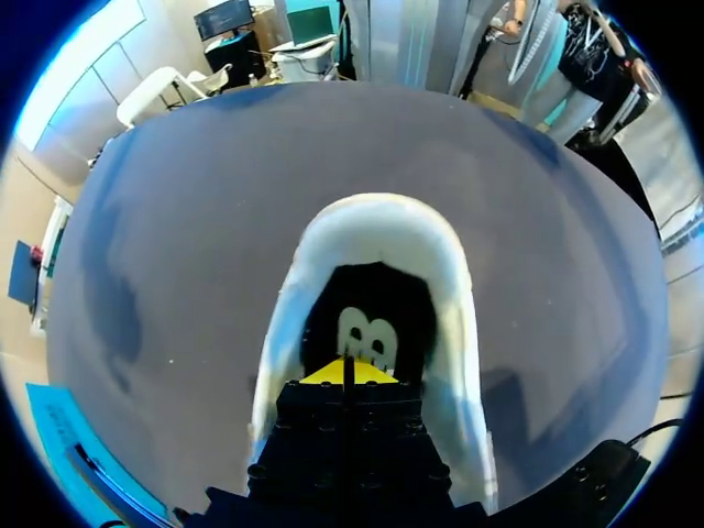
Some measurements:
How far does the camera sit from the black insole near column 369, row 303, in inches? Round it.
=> Around 4 in.
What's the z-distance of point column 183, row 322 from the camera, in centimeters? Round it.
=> I'd estimate 17 cm.
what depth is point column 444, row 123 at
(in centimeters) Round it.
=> Roughly 22 cm from the viewpoint.
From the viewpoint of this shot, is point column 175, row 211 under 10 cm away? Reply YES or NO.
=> NO
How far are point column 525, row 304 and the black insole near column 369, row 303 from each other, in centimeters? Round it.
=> roughly 16 cm
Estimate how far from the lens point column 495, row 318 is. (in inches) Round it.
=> Roughly 6 in.
